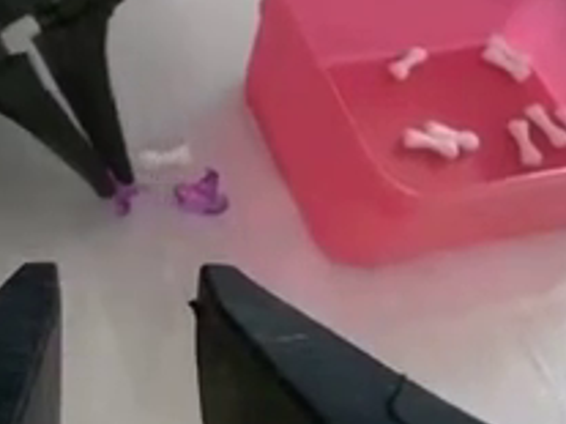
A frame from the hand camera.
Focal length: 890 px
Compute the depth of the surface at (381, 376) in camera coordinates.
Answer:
Estimated at 8.2 cm.
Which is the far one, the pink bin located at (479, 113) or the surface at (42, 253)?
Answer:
The pink bin located at (479, 113) sits farther back.
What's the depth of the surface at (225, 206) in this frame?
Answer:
Somewhere near 38.5 cm.
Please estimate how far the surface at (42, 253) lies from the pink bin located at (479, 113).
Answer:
The distance is about 23.5 cm.
